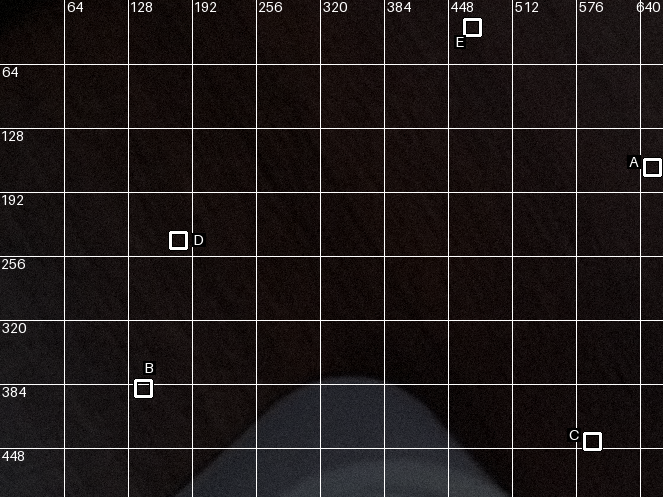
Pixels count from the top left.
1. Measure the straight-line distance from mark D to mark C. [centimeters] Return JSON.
{"answer_cm": 5.5}
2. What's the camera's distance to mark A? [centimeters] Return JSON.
{"answer_cm": 9.3}
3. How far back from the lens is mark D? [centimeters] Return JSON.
{"answer_cm": 9.0}
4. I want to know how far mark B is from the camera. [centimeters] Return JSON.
{"answer_cm": 9.0}
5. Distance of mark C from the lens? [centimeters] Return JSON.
{"answer_cm": 9.3}
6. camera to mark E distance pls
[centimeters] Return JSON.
{"answer_cm": 9.2}
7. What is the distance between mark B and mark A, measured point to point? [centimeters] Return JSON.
{"answer_cm": 6.6}
